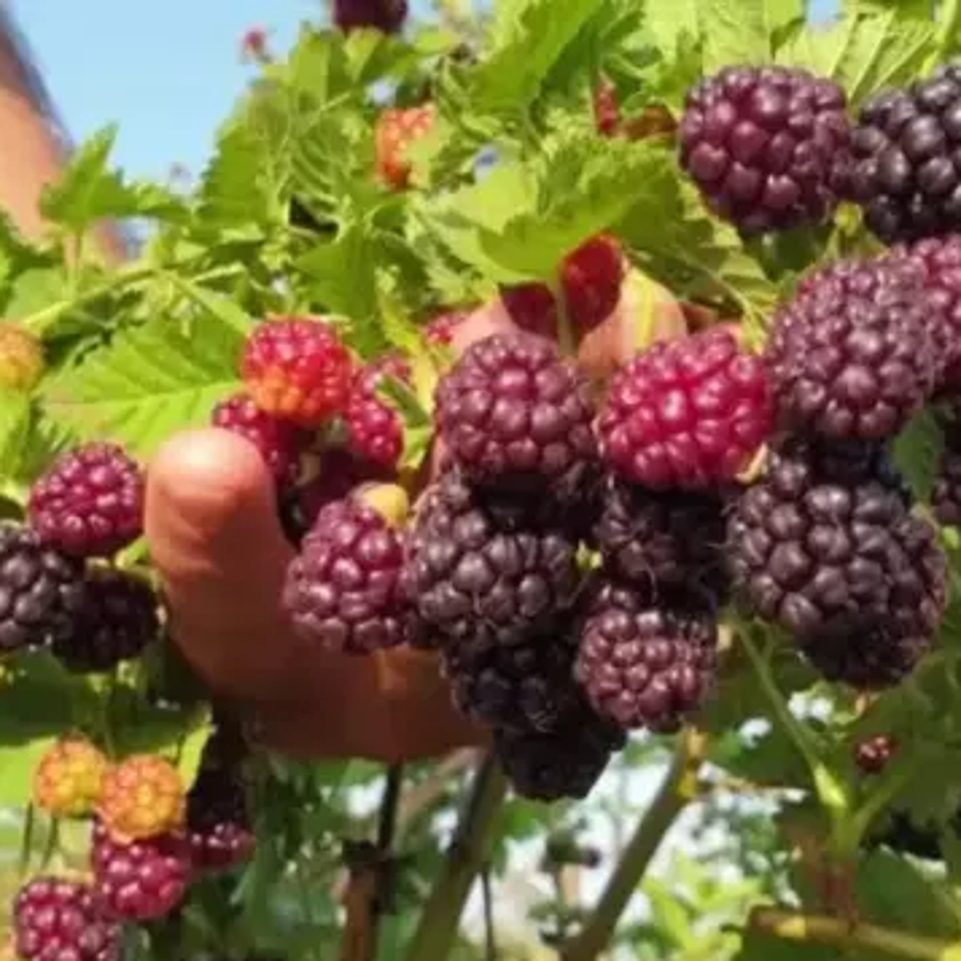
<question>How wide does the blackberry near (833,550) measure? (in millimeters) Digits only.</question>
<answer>21</answer>
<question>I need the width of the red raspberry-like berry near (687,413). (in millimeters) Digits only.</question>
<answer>20</answer>
